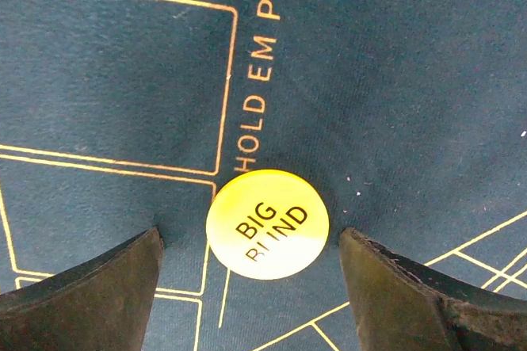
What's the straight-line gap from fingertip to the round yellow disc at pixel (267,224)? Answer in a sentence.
From the fingertips, the distance to the round yellow disc at pixel (267,224) comes to 1.3 centimetres.
